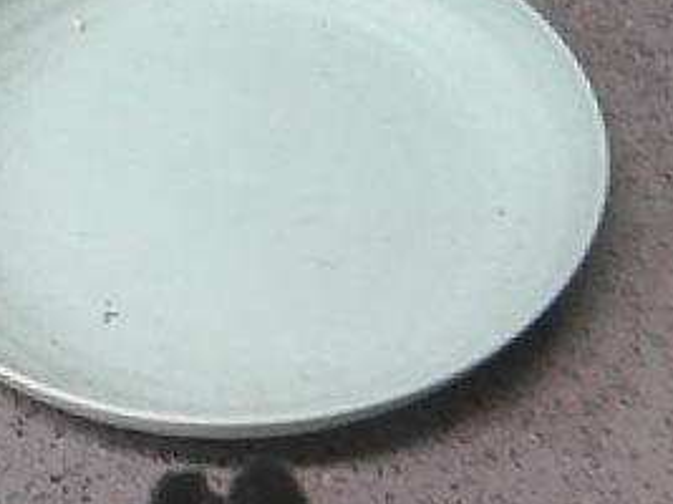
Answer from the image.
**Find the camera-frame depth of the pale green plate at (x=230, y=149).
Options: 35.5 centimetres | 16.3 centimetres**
35.5 centimetres

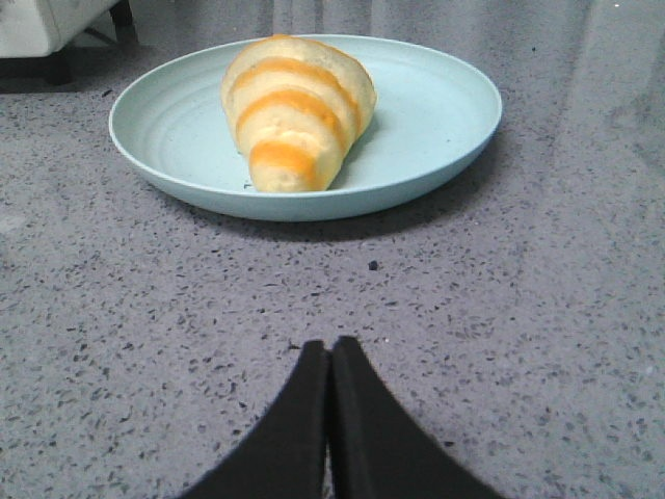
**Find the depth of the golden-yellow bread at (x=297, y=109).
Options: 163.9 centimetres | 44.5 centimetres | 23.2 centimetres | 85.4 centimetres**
23.2 centimetres

